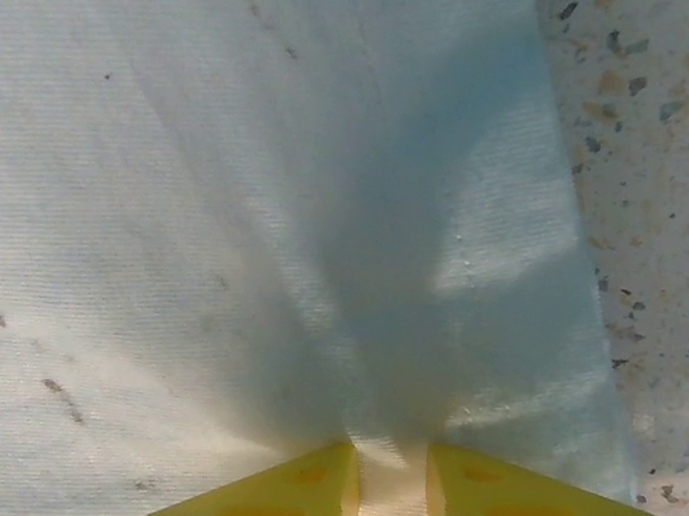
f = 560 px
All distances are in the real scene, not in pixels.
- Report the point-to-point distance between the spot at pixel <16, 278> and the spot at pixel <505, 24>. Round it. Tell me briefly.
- Approximately 8 cm.
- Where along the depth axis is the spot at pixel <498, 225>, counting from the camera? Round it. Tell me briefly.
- About 8 cm from the camera.
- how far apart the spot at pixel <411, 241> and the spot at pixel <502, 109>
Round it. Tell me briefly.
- About 2 cm apart.
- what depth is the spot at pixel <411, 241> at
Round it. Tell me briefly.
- Around 8 cm.
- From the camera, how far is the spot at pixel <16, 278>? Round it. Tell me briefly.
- Somewhere near 9 cm.
